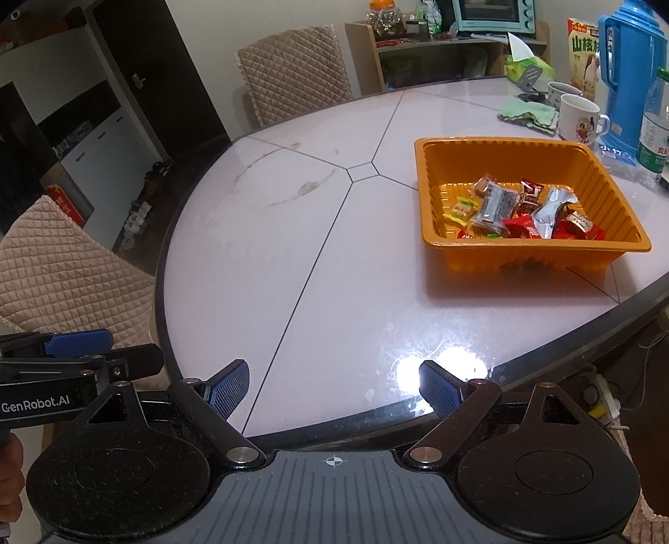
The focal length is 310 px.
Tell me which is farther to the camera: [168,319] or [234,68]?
[234,68]

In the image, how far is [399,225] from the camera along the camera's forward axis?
397 millimetres

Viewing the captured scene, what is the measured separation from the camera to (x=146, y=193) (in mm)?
2370

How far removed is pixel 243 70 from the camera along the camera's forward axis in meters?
1.04

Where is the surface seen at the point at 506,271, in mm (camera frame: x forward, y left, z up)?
(316, -194, 20)

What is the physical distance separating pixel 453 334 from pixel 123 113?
3350 millimetres

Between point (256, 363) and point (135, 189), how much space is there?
9.261ft

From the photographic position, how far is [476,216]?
0.35 m

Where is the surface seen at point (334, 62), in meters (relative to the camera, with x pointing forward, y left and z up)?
(1.071, 0.000, 0.960)

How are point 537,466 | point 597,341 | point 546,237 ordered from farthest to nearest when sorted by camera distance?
point 546,237 → point 597,341 → point 537,466

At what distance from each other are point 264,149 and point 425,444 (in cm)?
70.5

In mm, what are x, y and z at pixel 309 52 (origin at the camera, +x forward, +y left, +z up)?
(1029, 105, 991)

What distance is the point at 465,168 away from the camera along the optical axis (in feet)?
1.30

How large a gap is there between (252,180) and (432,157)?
344 millimetres

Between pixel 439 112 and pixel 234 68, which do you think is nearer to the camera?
pixel 439 112

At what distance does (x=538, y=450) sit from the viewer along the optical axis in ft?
0.17

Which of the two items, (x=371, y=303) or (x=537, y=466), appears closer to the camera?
(x=537, y=466)

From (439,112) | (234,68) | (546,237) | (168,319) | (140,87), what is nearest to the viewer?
(546,237)

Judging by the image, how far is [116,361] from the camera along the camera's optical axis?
0.455 feet

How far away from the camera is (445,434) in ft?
0.21

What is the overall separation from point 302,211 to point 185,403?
0.42 m

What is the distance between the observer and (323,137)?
607 mm

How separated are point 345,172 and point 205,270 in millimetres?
277
